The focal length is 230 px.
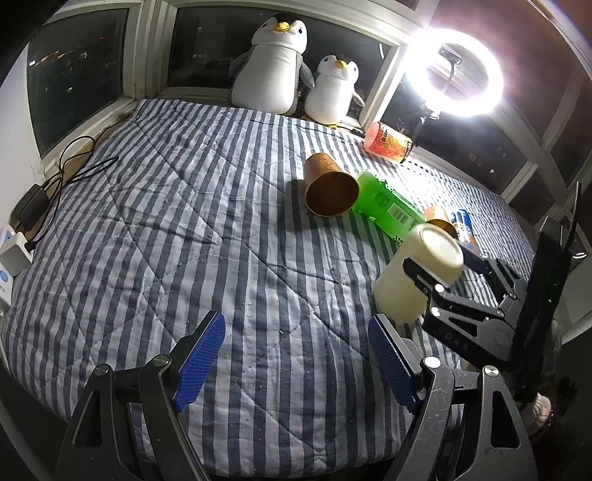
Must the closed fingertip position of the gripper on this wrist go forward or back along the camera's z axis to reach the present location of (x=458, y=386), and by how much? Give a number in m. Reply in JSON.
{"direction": "back", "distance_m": 0.073}

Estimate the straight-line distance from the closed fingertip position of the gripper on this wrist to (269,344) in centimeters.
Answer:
8.7

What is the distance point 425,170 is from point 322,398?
25.82 inches

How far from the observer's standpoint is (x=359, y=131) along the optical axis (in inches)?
24.12

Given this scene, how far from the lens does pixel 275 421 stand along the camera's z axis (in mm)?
158

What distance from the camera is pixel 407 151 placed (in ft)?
1.53

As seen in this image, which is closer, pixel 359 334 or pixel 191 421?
pixel 191 421

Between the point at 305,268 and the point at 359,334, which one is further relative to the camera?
the point at 305,268

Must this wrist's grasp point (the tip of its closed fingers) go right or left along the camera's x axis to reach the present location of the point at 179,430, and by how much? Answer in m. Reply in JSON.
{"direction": "left", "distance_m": 0.033}

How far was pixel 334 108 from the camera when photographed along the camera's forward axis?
0.52 m

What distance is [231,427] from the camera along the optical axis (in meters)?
0.14

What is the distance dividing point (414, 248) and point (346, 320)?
0.335 feet

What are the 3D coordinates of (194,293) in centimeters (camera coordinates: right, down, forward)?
(-10.0, 4.0, 20.4)

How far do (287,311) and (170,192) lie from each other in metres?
0.22

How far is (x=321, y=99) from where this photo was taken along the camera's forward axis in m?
0.50

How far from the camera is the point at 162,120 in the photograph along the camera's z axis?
0.38 m

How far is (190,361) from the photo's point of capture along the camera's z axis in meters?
0.07

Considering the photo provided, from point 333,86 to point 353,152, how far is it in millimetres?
200

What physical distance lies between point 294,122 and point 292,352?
0.50 m

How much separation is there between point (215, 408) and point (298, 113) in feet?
2.17

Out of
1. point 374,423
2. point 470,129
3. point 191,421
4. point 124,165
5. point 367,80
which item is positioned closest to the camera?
point 191,421

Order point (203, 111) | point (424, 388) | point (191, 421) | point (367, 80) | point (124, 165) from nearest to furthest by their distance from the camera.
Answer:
point (424, 388) < point (191, 421) < point (124, 165) < point (203, 111) < point (367, 80)

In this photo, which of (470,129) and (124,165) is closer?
(124,165)

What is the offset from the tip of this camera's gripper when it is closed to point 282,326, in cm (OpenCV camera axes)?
(-1.4, 3.6, 8.0)

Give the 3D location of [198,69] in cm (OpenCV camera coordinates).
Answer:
(-30.6, -56.7, 48.6)

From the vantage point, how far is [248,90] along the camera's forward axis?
0.45 meters

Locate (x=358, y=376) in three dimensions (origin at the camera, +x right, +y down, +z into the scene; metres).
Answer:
(0.061, 0.124, 0.197)
